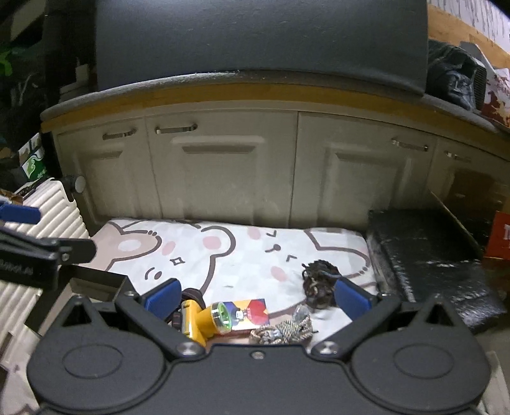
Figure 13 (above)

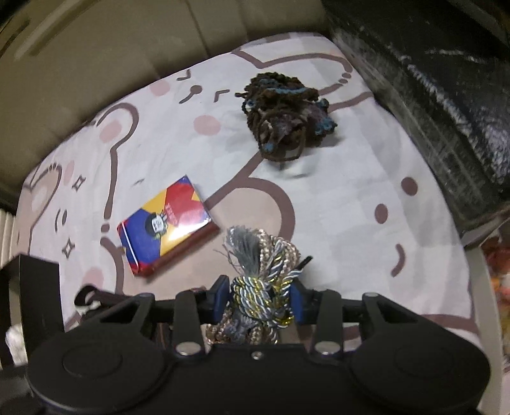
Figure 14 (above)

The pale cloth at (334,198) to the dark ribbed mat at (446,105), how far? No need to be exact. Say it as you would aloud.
Fourteen centimetres.
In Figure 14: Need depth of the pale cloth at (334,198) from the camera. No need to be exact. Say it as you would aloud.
Twenty centimetres.
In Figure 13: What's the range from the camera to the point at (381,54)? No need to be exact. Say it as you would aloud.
Thirty-two centimetres.
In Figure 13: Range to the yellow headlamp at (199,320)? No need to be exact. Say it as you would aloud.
Thirty-two centimetres.
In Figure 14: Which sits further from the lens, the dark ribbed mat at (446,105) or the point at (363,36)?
The point at (363,36).
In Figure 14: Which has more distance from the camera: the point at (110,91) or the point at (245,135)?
The point at (110,91).
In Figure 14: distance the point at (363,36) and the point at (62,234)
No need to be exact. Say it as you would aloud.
Forty-eight centimetres.
